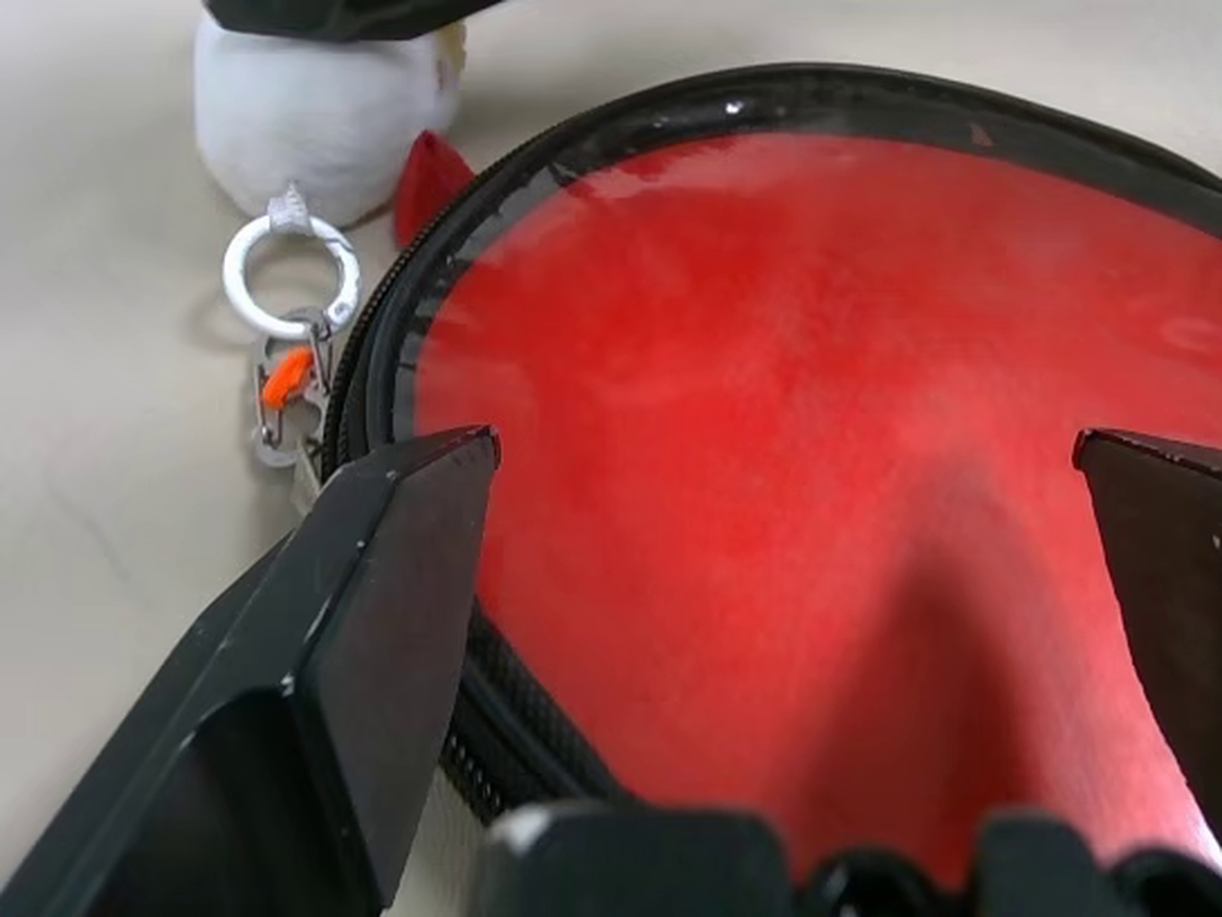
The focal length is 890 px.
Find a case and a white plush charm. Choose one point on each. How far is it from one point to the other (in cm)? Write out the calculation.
Case: pixel (899, 446), depth ~ 13.2 cm
White plush charm: pixel (313, 120), depth ~ 15.3 cm
Gap across the image ~ 11.2 cm
Depth gap = 15.3 - 13.2 = 2.1 cm
Distance = sqrt(gap across the image**2 + depth gap**2) = sqrt(11.2**2 + 2.1**2) = 11.4 cm
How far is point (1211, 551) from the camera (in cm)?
7.7
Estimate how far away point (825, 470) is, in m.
0.128
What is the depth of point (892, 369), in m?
0.142
